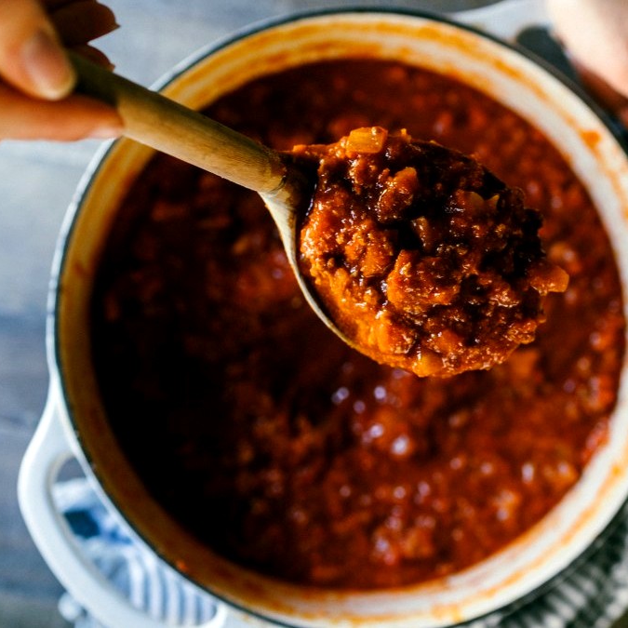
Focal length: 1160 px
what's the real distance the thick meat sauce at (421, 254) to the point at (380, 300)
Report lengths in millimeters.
18 mm

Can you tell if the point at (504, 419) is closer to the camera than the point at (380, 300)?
no

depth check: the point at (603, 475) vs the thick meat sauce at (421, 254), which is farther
the point at (603, 475)

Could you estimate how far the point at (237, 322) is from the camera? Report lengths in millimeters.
422 mm

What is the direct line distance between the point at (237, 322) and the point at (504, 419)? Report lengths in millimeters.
105 mm

